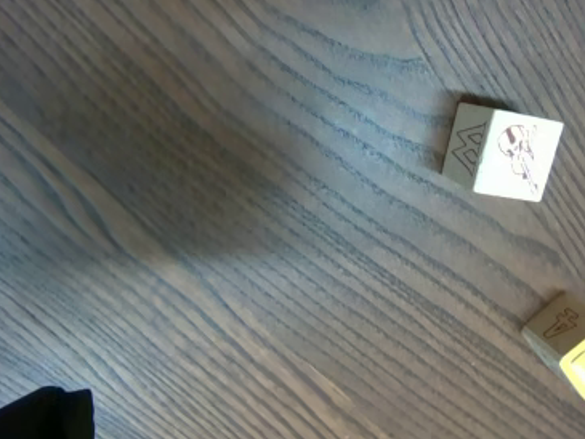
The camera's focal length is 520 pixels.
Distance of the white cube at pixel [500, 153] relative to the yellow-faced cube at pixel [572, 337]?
0.097 m
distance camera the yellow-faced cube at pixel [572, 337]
0.228 m
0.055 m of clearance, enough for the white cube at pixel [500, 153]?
yep
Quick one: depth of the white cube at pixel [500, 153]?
0.187 m
